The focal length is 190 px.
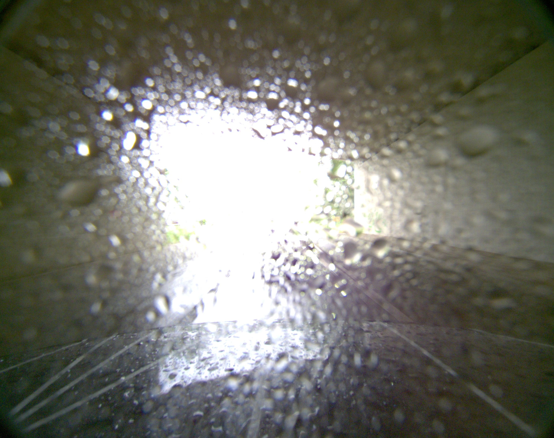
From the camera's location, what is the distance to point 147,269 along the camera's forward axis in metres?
6.24

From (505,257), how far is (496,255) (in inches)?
11.0

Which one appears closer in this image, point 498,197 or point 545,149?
point 545,149

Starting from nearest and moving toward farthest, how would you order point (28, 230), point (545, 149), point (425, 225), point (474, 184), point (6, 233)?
point (6, 233) → point (28, 230) → point (545, 149) → point (474, 184) → point (425, 225)

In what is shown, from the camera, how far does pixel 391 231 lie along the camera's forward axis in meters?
13.4

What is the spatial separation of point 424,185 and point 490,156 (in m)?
3.30

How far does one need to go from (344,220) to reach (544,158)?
2495 centimetres

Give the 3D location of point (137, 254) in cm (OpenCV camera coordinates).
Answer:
(-629, 150, 869)

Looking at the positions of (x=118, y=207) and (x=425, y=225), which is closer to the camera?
(x=118, y=207)

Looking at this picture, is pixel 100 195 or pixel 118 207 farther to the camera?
pixel 118 207

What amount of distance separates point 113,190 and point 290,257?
7.31 m

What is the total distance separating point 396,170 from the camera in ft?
41.8

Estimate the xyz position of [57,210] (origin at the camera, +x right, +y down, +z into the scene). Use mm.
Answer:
(-6386, -305, 5638)

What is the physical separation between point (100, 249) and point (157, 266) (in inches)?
90.2

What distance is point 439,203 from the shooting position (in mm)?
9287

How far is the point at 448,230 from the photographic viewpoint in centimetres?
878

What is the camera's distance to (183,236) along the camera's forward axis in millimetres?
14507

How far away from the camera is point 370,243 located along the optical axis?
36.6ft

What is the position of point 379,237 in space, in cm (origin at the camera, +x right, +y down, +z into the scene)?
(727, 121, 1398)

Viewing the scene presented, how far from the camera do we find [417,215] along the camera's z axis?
1081 centimetres

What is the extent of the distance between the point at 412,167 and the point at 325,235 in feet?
29.5

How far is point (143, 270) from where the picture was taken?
613 centimetres

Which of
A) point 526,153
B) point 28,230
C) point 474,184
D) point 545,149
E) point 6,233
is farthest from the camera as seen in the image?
point 474,184
